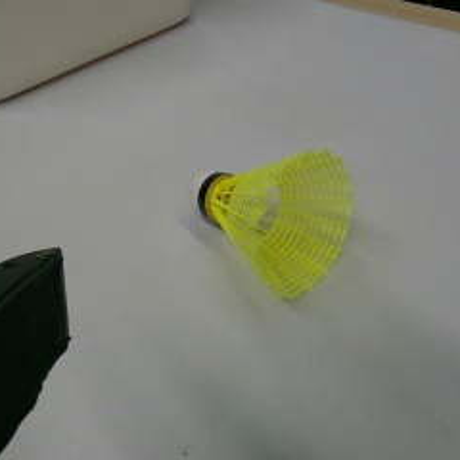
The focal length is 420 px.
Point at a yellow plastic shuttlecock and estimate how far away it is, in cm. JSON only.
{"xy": [280, 206], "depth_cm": 22.1}
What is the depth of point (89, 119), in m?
0.32
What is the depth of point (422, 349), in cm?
16.2
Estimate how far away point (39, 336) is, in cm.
7.9
